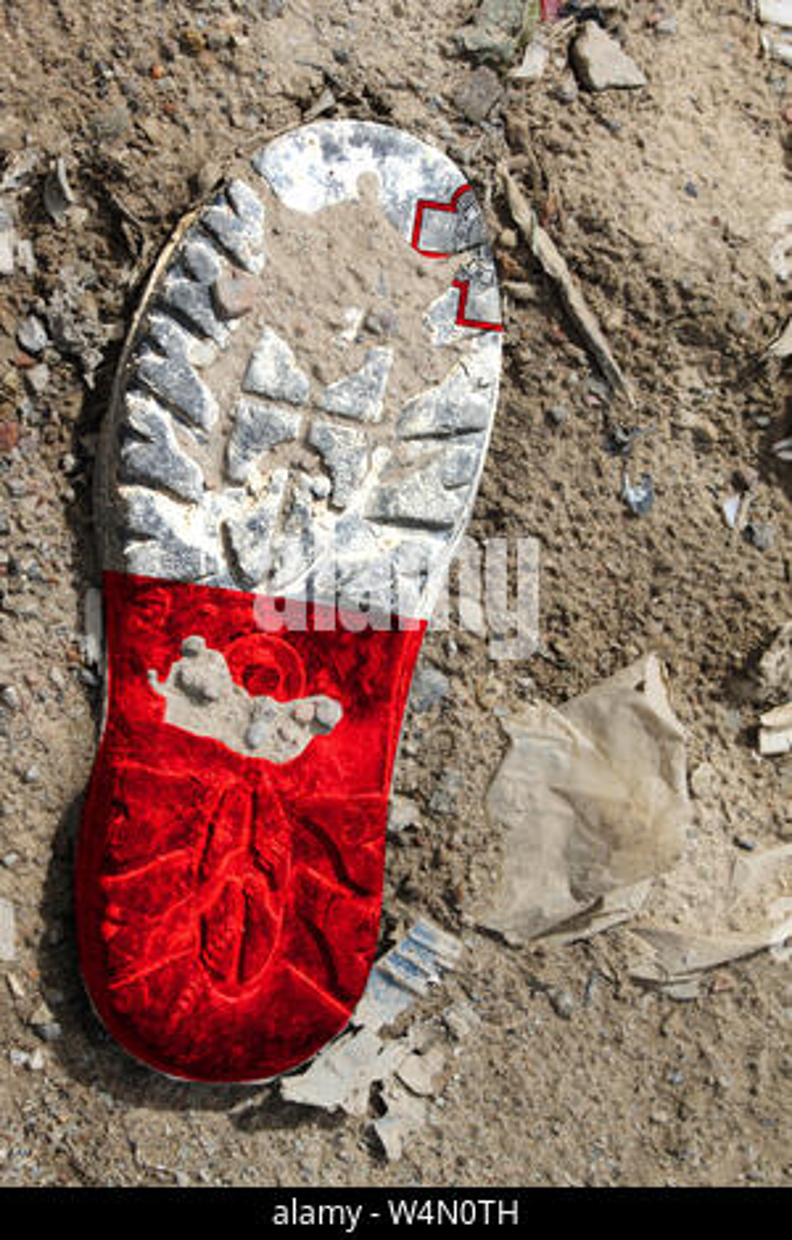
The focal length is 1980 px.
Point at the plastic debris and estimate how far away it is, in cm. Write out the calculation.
Location: (587, 806)
Endpoints: (529, 940), (653, 655)
Span in the image = √((653 - 529)² + (940 - 655)²) = 311 px
Actual span ≈ 9.7 cm
Distance from the camera = focal length × actual span / span in the image = 1980 × 9.7 / 311 = 61.8 cm
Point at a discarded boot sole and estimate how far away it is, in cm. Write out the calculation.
Location: (275, 589)
Endpoints: (188, 1072), (355, 122)
Span in the image = √((355 - 188)² + (1072 - 122)²) = 965 px
Actual span ≈ 28.4 cm
Distance from the camera = focal length × actual span / span in the image = 1980 × 28.4 / 965 = 58.3 cm
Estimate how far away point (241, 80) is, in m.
0.596
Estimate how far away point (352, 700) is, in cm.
59.4
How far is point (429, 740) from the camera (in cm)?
61.7
